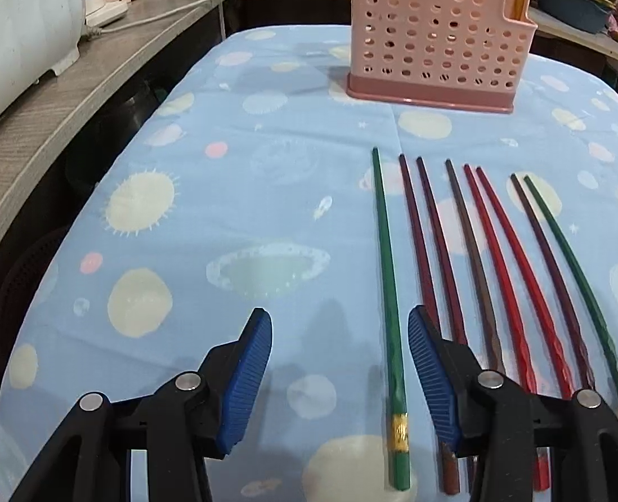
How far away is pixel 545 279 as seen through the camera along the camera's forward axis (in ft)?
0.624

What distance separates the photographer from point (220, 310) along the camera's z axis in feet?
0.637

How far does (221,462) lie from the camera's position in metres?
0.145

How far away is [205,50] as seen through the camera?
59.7 centimetres

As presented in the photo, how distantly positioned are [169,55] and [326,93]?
0.389 meters

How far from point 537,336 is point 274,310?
15.6 cm

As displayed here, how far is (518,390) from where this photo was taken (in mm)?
68

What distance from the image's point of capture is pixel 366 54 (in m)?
0.287

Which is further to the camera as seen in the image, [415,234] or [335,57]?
[335,57]

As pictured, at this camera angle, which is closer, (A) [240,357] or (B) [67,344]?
(A) [240,357]

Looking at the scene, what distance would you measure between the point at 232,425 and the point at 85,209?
0.255 meters

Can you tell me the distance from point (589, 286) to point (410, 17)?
265mm

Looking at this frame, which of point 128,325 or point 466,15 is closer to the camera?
point 128,325

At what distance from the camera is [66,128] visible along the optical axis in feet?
0.722

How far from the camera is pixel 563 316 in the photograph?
17.4cm

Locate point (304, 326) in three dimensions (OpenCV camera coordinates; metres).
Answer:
(-0.003, 0.041, 0.187)

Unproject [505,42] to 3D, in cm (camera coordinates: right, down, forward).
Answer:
(18.3, -19.5, 24.3)
